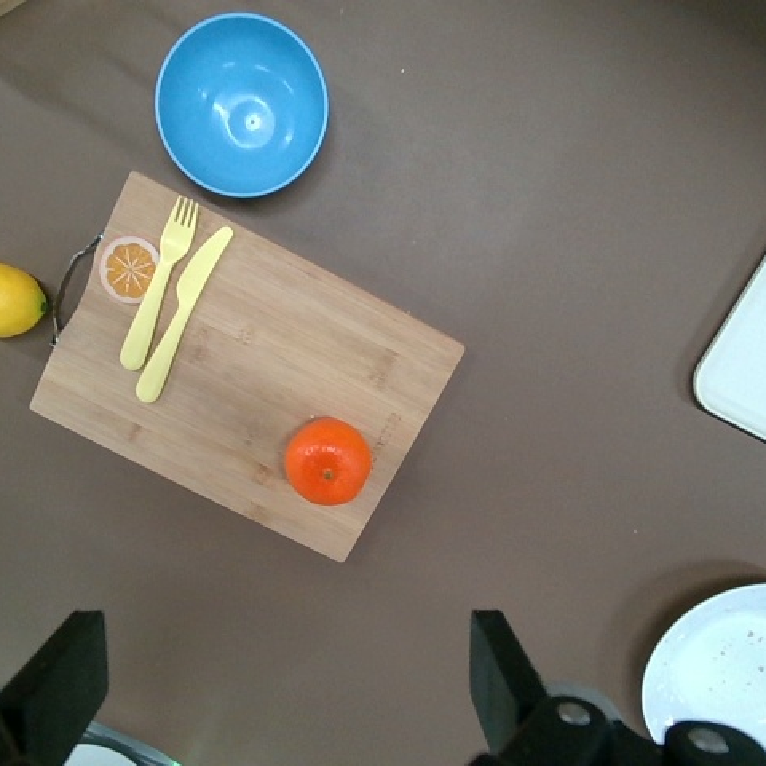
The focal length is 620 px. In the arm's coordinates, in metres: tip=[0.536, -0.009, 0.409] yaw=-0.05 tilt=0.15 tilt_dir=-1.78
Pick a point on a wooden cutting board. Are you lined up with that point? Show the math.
Wooden cutting board: pixel (286, 343)
Going straight down, the gripper lands at: (328, 355)
Error right in the picture ≈ -0.037 m
Error up in the picture ≈ 0.011 m
Picture right, in the arm's axes = (cos(yaw), sin(yaw)) = (cos(-0.05), sin(-0.05)) = (0.999, -0.050)
Picture up, in the arm's axes = (-sin(yaw), cos(yaw)) = (0.050, 0.999)
Move = error right × picture right + error up × picture up = -0.037 × (0.999, -0.050) + 0.011 × (0.050, 0.999) = (-0.036, 0.013) m
Target = tip + move = (0.536, -0.009) + (-0.036, 0.013) = (0.500, 0.004) m
Distance to move = √((-0.036)² + 0.013²) = 0.038 m
Lined up (within 0.02 m)? 0.038 ≥ 0.02, so no
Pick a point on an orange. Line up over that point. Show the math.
Orange: pixel (329, 461)
Going straight down, the gripper lands at: (328, 355)
Error right in the picture ≈ 0.002 m
Error up in the picture ≈ -0.079 m
Picture right, in the arm's axes = (cos(yaw), sin(yaw)) = (cos(-0.05), sin(-0.05)) = (0.999, -0.050)
Picture up, in the arm's axes = (-sin(yaw), cos(yaw)) = (0.050, 0.999)
Move = error right × picture right + error up × picture up = 0.002 × (0.999, -0.050) + (-0.079) × (0.050, 0.999) = (-0.002, -0.079) m
Target = tip + move = (0.536, -0.009) + (-0.002, -0.079) = (0.534, -0.088) m
Distance to move = √((-0.002)² + (-0.079)²) = 0.079 m
Lined up already (within 0.02 m)? 0.079 ≥ 0.02, so no
